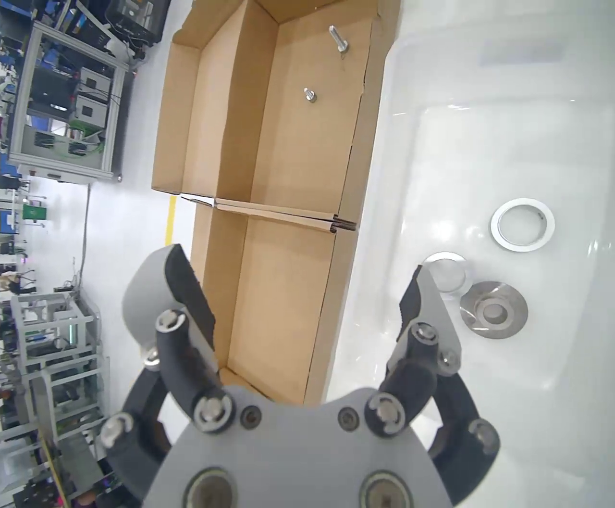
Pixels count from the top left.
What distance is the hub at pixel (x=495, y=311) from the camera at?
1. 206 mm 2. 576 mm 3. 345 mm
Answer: 1
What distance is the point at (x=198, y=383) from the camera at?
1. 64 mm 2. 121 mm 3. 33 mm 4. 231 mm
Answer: 1
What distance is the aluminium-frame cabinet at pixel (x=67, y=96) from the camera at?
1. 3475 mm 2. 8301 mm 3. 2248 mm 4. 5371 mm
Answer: 3
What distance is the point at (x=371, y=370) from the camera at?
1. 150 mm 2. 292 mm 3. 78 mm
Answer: 2
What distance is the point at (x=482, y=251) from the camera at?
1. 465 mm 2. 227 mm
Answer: 2
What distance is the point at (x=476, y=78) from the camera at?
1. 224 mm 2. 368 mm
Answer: 1
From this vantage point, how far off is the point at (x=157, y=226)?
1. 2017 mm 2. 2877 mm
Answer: 1
